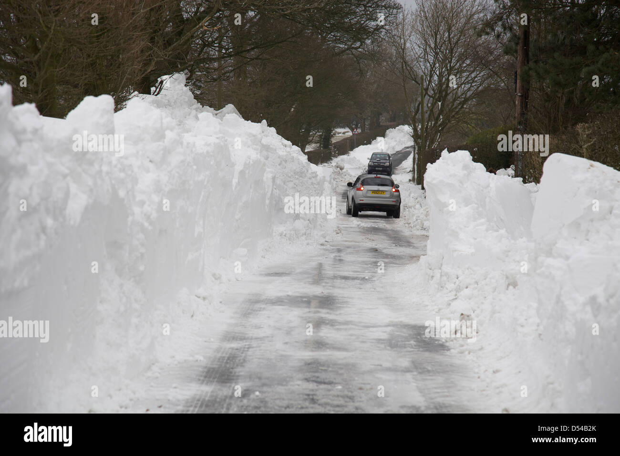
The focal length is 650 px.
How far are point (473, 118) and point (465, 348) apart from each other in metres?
39.1

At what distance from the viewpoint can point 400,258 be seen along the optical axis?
601 inches

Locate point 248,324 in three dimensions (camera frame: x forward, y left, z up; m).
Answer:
(8.27, 0.78, -1.23)

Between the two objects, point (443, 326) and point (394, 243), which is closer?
point (443, 326)

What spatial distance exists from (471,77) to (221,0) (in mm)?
25414

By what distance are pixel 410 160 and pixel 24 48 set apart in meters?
60.5

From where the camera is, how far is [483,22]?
2681 centimetres

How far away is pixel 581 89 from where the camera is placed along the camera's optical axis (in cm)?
1819

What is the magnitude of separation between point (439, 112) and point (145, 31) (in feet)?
99.8

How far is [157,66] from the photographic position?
18.5 metres

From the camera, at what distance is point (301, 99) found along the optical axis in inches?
1446

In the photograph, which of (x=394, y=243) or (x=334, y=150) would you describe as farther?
(x=334, y=150)

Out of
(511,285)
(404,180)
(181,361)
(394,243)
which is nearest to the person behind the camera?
(181,361)

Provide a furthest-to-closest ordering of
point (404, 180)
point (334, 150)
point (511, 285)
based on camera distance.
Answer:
1. point (334, 150)
2. point (404, 180)
3. point (511, 285)

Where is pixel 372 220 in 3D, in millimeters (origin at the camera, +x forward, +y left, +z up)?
(25562, -2462, 290)

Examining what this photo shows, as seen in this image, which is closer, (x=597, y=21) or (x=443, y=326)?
(x=443, y=326)

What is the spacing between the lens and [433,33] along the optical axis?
4075 centimetres

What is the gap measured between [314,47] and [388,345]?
1088 inches

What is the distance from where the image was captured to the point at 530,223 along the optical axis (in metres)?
13.5

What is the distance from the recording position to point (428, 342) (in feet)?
25.2

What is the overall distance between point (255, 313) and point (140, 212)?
2434 mm

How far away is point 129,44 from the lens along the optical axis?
13.5 metres

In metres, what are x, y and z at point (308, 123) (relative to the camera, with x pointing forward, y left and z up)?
(42.97, 0.08, 6.88)
